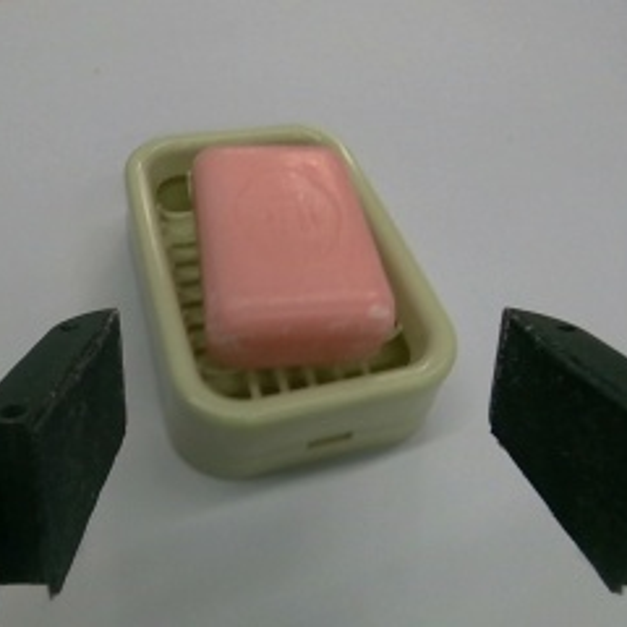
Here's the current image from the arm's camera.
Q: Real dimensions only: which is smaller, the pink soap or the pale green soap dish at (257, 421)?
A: The pink soap
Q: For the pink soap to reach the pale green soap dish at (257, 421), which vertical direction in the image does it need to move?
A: Down
